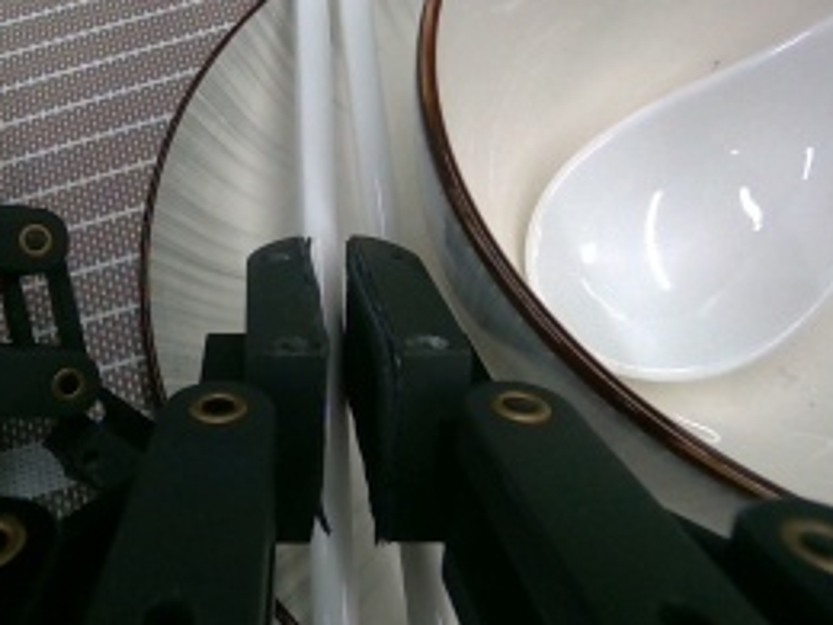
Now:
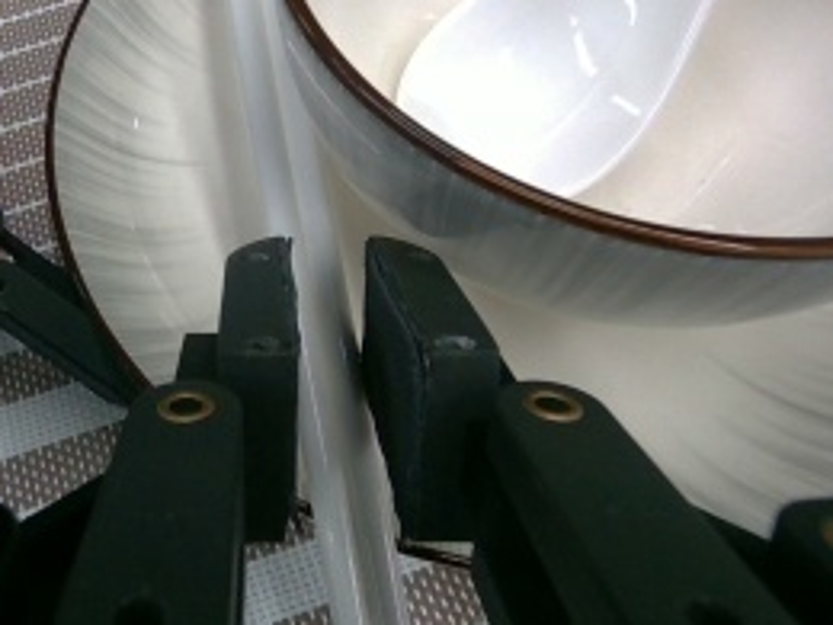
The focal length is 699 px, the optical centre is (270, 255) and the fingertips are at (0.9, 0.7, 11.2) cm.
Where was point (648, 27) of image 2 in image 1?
[826, 184]
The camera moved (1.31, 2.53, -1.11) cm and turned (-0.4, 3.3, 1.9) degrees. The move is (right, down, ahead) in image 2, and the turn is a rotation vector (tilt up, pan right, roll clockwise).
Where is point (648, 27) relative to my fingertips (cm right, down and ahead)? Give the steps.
In image 1: (826, 184)
Lens distortion: small
With the camera's turn undone = (826, 184) rotated by (0.4, -3.3, -1.9) degrees = (761, 165)
Shift in y = 165 − 27 = 138 px
Pixels from centre = 165 − 255 = -90 px
Depth = (focal length × move down − pixels from centre × move ahead) ÷ shift = (699 × 2.53 − (-90) × (-1.11)) ÷ 138 = (1768.47 − 99.9) ÷ 138 = 1668.57 ÷ 138 = 12.1 cm
Right of the camera = (x − centre x) × depth ÷ focal length = (648 − 270) × 12.1 ÷ 699 = 6.5 cm
Down from the camera = (y − centre y) × depth ÷ focal length = (27 − 255) × 12.1 ÷ 699 = -3.9 cm
Offset = (right, down, depth) − fingertips = (6.5, -3.9, 12.1) − (0.9, 0.7, 11.2) = (5.6, -4.6, 0.9) cm
Would the fingertips close on that exact spot? no
